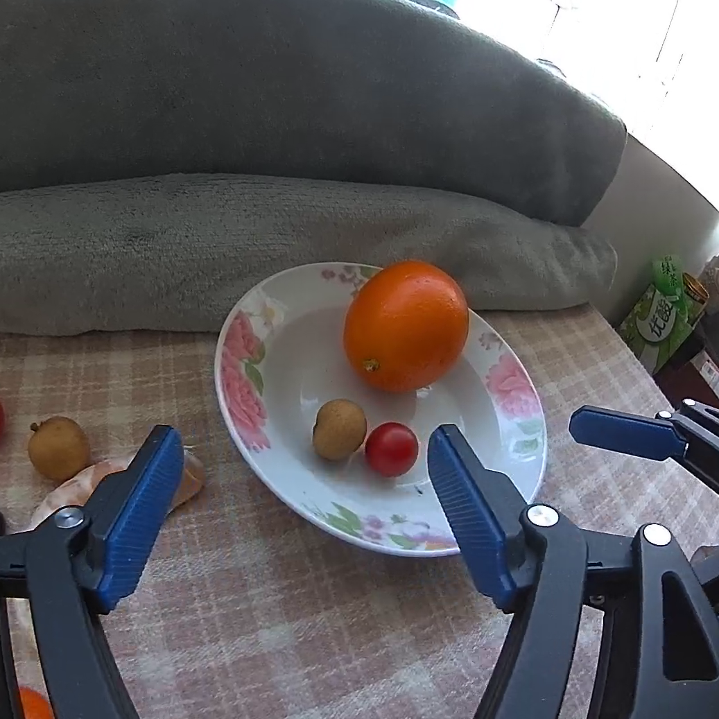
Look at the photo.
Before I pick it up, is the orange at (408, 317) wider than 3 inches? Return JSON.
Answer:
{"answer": false}
